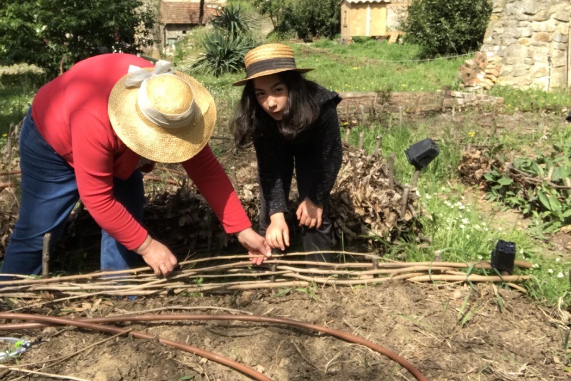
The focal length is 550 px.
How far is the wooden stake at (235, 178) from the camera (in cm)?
369.1
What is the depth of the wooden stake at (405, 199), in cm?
299.4
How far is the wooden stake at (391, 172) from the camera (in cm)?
315.0
